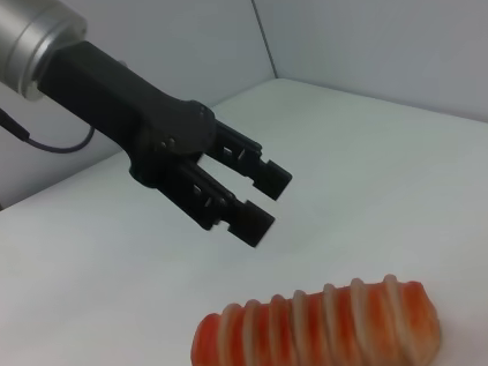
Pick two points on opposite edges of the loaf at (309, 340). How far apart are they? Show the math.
Physical size ≈ 14.4 cm
Endpoints: (192, 362), (437, 318)
Size in the image = sqrt((437 - 192)^2 + (362 - 318)^2) = 249 px
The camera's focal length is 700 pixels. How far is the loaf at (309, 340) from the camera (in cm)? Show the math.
Distance = focal length * physical size / size in the image = 700 * 14.4 / 249 = 40.5 cm
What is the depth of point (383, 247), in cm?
51.4
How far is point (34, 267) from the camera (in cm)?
67.9
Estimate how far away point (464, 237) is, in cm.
49.3
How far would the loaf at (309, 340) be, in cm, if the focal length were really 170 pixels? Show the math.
Distance = focal length * physical size / size in the image = 170 * 14.4 / 249 = 9.8 cm
